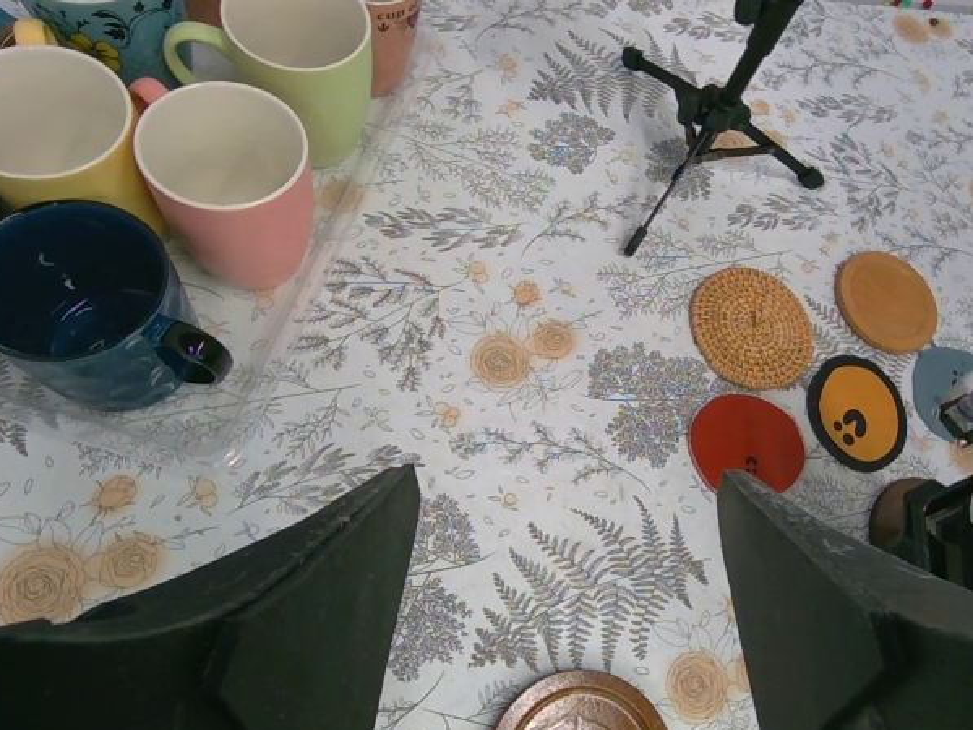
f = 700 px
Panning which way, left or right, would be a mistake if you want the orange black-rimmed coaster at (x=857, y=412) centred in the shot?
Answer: left
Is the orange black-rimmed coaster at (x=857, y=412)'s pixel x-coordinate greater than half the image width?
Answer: yes
